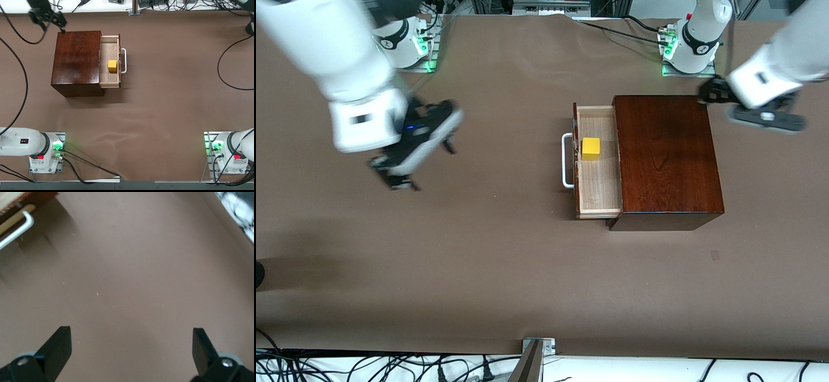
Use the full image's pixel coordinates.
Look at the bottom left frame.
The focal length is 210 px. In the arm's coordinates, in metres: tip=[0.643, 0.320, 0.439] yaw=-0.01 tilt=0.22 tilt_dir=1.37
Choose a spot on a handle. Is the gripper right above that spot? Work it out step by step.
Handle: pixel (3, 241)
Spot straight below the gripper: (136, 293)
Offset right in the picture ≈ -0.270 m
Offset up in the picture ≈ 0.122 m
Picture right, in the arm's axes = (cos(yaw), sin(yaw)) = (cos(-0.01), sin(-0.01)) = (1.000, -0.010)
Picture up, in the arm's axes = (-sin(yaw), cos(yaw)) = (0.010, 1.000)
Move = offset right × picture right + offset up × picture up = -0.270 × (1.000, -0.010) + 0.122 × (0.010, 1.000) = (-0.269, 0.125) m
Target = tip + move = (0.643, 0.320) + (-0.269, 0.125) = (0.374, 0.445) m
Length of the move = √((-0.269)² + 0.125²) = 0.297 m
Lined up (within 0.02 m)? 0.297 ≥ 0.02, so no
